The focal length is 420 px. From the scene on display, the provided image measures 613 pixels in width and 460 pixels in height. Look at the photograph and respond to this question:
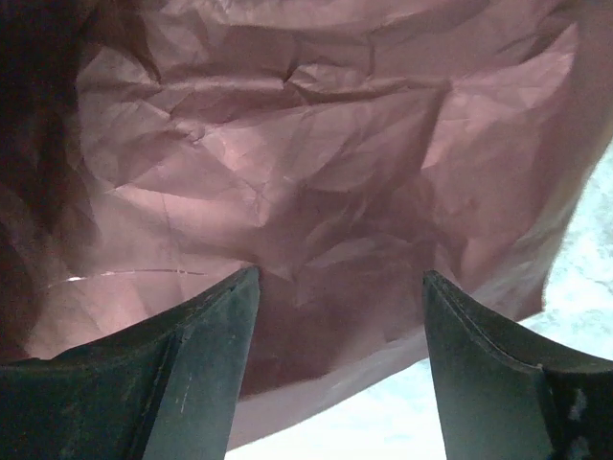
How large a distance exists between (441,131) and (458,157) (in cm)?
1.4

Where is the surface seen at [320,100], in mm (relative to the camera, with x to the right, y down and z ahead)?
(6, -50, 161)

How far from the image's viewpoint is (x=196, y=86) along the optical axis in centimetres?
15.7

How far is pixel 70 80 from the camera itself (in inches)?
6.14

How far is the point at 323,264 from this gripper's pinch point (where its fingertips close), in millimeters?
34

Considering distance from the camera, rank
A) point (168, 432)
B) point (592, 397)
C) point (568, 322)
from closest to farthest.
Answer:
1. point (592, 397)
2. point (168, 432)
3. point (568, 322)

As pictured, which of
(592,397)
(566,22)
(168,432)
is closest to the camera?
(592,397)

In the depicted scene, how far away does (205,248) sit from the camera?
17.8cm

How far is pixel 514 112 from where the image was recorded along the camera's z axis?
168 mm

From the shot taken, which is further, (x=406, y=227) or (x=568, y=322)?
(x=568, y=322)

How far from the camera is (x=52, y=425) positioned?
57 mm

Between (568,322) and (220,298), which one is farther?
(568,322)

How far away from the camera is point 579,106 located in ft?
0.56

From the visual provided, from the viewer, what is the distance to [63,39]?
0.15 m

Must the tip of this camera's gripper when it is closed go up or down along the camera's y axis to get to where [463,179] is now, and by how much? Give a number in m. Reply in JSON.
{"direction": "up", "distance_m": 0.040}

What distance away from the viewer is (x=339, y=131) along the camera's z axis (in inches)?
6.46

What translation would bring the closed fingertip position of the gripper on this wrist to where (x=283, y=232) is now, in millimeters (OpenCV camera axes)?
(-20, -17, 27)

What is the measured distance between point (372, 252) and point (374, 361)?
2.51 inches

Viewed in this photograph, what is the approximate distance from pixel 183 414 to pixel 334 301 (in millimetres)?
107

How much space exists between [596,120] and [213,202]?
177 millimetres

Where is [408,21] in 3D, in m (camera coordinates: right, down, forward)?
(0.039, -0.080, 0.155)

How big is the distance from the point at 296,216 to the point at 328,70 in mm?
59

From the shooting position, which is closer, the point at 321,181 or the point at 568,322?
the point at 321,181

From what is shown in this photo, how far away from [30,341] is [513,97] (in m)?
0.23

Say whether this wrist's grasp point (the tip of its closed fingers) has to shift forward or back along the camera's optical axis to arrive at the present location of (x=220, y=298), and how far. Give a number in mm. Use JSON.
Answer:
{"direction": "back", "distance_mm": 34}

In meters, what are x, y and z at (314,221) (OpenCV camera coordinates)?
(0.004, -0.003, 0.175)

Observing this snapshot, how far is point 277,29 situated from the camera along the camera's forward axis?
152 mm
